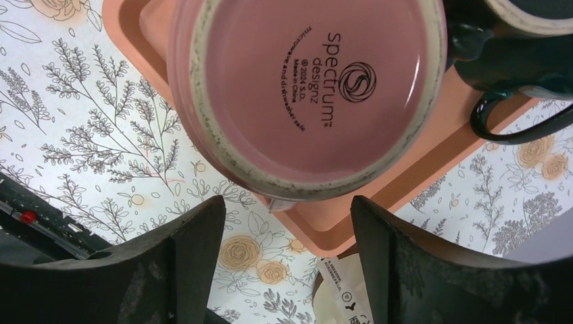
- gripper tip distance to the tray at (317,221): 100 millimetres.
- lateral gap from the fingertips to the pink mug at (305,77): Right: 5 millimetres.
- claw tip to the dark teal mug at (519,65) distance: 156 millimetres.
